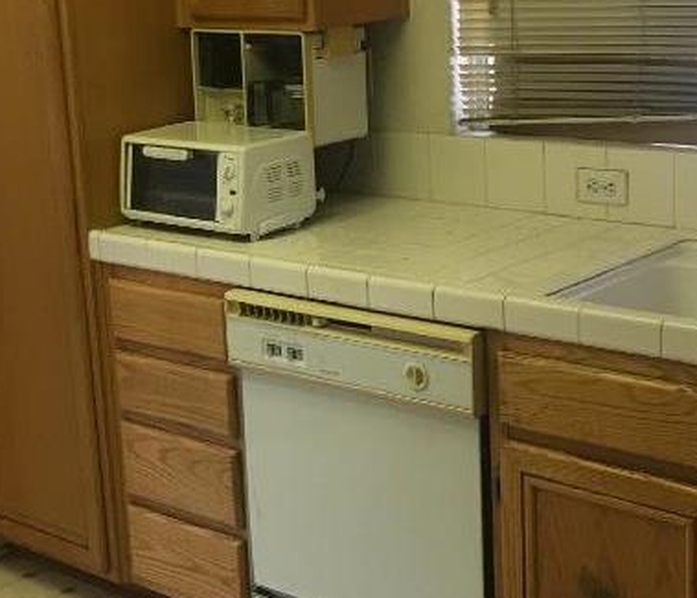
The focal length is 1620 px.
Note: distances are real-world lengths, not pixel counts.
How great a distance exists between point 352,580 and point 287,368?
446 mm

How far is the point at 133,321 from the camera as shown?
354 cm

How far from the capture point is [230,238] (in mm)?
3425

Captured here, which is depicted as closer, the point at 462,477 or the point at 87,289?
the point at 462,477

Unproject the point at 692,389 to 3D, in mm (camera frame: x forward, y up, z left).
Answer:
(2636, -147, -558)

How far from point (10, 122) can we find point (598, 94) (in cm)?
131

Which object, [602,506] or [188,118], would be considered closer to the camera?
[602,506]

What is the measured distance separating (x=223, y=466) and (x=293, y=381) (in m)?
0.32

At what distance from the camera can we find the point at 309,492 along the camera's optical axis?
3.26 metres

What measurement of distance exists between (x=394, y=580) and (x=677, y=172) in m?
1.00

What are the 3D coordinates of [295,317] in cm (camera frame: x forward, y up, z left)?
(319, -4, 10)

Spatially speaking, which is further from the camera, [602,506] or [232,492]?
[232,492]

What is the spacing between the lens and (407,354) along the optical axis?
2979 millimetres

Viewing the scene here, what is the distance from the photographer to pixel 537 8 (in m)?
3.50

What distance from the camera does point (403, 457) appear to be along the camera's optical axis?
121 inches

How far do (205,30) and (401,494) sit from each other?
119cm

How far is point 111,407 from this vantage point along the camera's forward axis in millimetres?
3674

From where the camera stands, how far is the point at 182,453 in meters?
3.51

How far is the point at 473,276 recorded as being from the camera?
2.99 metres

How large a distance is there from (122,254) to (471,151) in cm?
81

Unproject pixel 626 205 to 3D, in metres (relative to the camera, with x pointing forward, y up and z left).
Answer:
(3.39, 0.19, -0.58)
